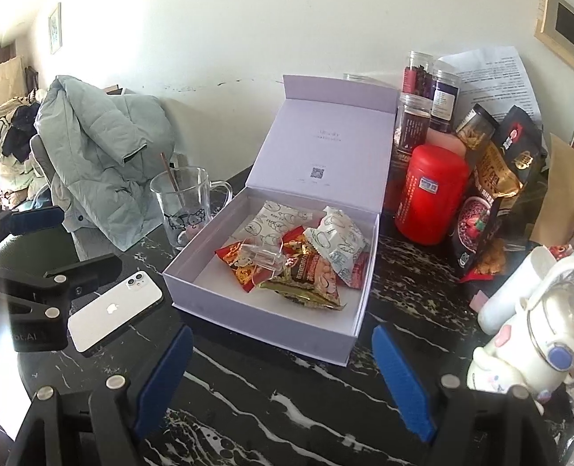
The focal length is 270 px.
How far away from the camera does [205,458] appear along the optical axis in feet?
0.579

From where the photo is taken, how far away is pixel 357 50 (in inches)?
19.65

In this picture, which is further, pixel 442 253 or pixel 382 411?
pixel 442 253

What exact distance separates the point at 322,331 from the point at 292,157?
1.001 feet

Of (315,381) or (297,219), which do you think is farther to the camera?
(297,219)

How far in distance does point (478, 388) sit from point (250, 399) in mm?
236

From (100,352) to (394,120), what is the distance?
593 millimetres

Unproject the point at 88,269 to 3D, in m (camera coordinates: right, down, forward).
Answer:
(-0.109, 0.018, 0.120)

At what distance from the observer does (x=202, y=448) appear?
184 mm

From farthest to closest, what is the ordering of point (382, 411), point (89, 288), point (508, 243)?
1. point (508, 243)
2. point (382, 411)
3. point (89, 288)

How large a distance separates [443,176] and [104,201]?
82.8 cm

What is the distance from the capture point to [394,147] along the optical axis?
43.6 cm

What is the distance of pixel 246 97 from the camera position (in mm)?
706

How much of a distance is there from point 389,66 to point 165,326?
2.087 feet

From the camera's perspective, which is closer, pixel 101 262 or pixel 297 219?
pixel 101 262

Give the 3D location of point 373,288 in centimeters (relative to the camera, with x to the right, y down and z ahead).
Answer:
(11.8, 7.4, 35.1)

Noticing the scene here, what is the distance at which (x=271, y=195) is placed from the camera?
1.440ft

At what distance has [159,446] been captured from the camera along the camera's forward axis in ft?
0.582

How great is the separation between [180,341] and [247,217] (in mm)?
378

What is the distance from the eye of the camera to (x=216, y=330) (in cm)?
29.4

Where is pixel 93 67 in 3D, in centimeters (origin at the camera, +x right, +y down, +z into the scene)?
(-100.2, -89.7, 95.9)

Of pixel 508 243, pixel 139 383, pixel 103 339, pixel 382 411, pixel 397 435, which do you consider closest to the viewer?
pixel 139 383

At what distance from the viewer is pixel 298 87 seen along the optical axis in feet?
1.588
